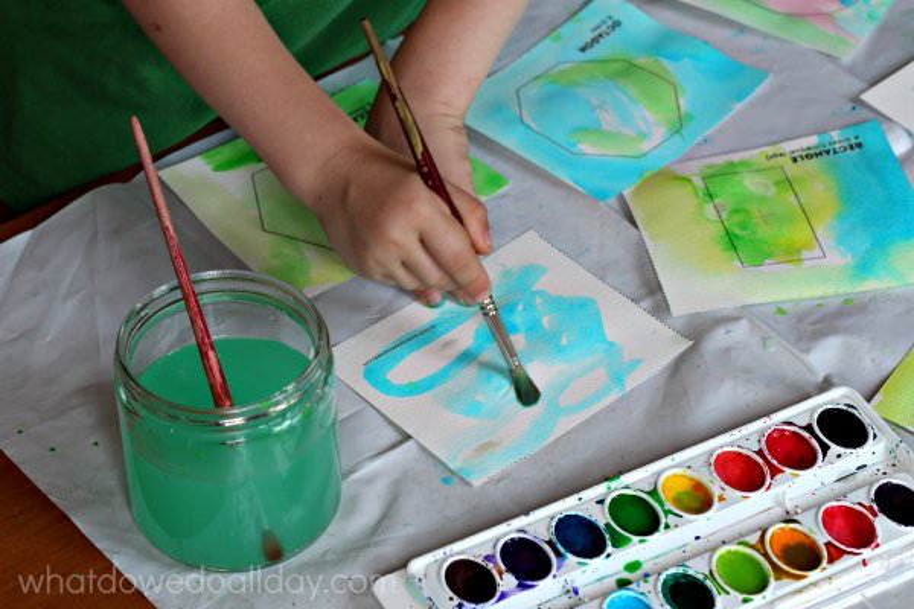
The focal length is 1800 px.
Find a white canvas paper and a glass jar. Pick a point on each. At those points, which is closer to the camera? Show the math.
White canvas paper: pixel (476, 376), depth ≈ 71.4 cm
Glass jar: pixel (242, 445), depth ≈ 60.7 cm
Comparison: 60.7 < 71.4
Closer to the camera: glass jar
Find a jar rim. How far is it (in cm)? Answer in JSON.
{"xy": [235, 410], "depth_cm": 59.4}
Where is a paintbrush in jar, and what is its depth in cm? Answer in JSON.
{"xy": [194, 311], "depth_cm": 60.2}
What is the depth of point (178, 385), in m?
0.640
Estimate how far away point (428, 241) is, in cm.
71.6
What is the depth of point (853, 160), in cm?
80.9
